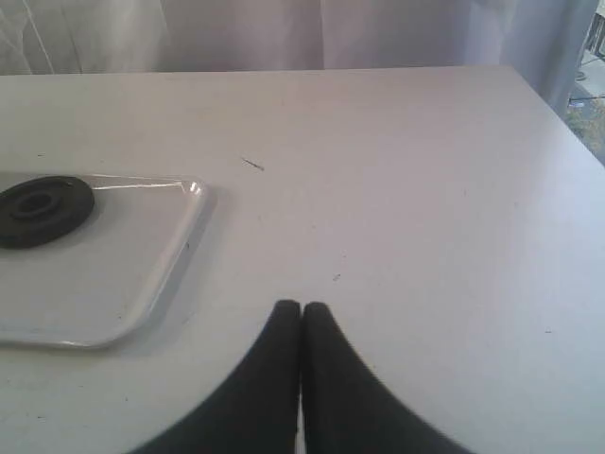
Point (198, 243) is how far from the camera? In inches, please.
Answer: 15.4
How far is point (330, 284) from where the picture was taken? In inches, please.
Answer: 13.3
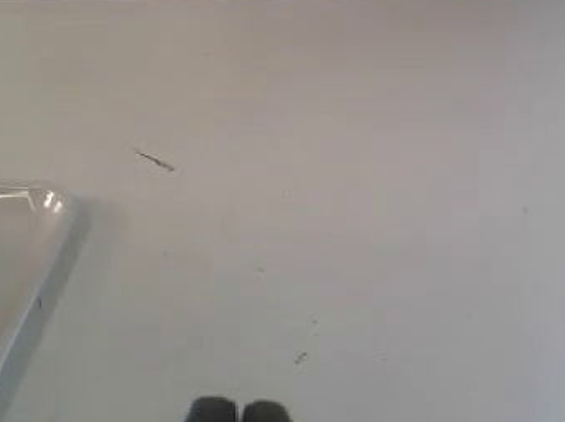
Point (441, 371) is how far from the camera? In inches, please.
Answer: 13.0
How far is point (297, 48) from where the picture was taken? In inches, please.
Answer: 23.0
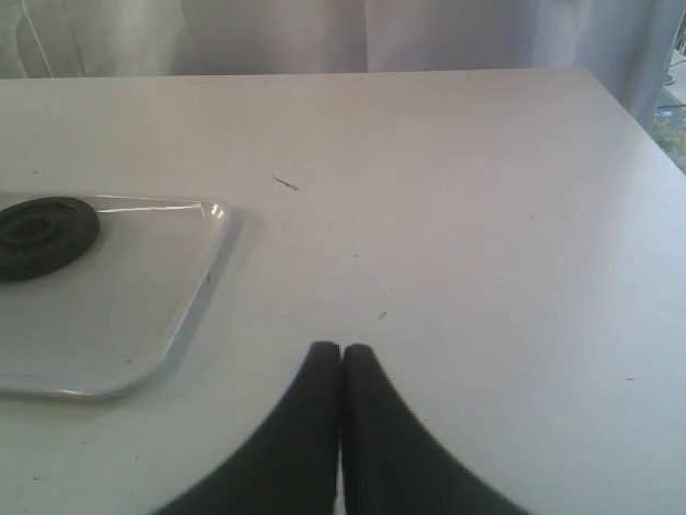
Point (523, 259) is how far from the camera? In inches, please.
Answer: 14.5
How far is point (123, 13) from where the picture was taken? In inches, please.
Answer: 25.1
